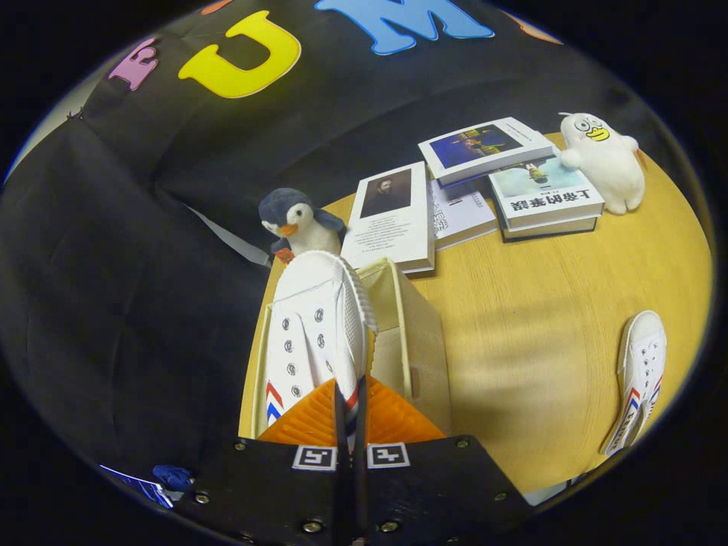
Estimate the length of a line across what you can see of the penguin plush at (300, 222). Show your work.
Real size ≈ 14.6 cm
Edge pixels: (264, 227), (337, 217)
Size in the image = √((337 − 264)² + (227 − 217)²) = 74 px
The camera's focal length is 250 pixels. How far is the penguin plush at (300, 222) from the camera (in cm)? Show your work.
Depth = focal length × real size / size in the image = 250 × 14.6 / 74 = 49.3 cm
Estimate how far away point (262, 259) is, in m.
1.156
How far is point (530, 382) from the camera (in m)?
0.232
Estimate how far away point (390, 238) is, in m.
0.407
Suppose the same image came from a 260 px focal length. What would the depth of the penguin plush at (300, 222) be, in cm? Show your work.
Depth = focal length × real size / size in the image = 260 × 14.6 / 74 = 51.3 cm
